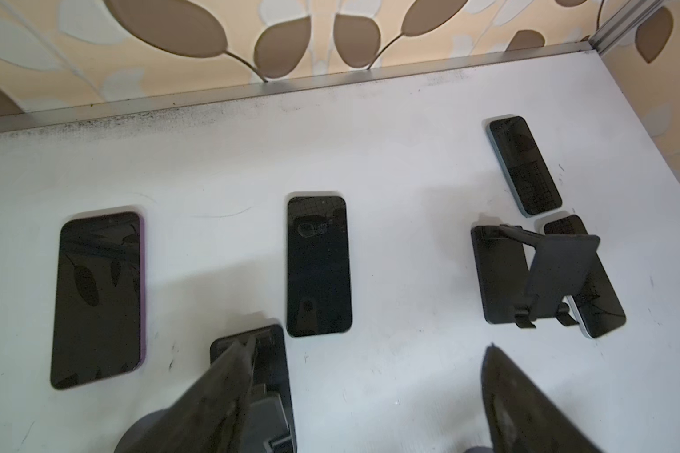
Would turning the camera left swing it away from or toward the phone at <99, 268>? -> toward
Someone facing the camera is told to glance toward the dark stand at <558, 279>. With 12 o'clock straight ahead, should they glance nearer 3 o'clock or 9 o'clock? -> 9 o'clock
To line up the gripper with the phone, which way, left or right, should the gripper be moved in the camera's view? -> left
